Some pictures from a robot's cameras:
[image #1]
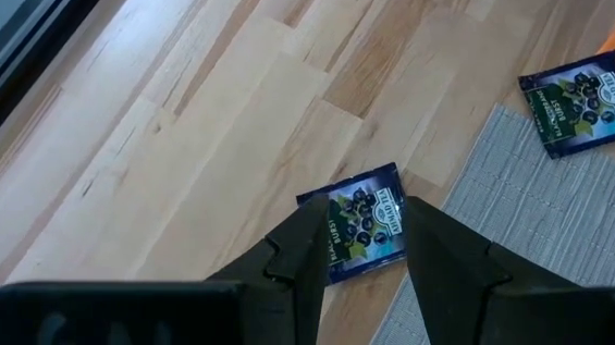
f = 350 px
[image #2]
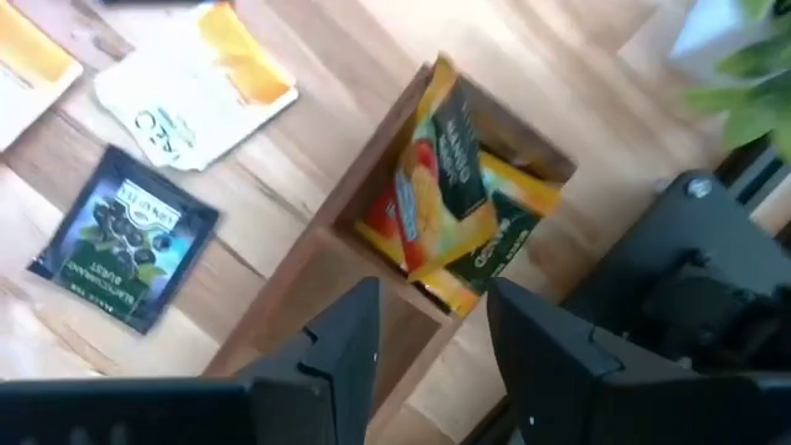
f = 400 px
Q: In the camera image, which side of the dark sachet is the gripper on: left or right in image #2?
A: right
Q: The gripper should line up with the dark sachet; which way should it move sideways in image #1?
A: right
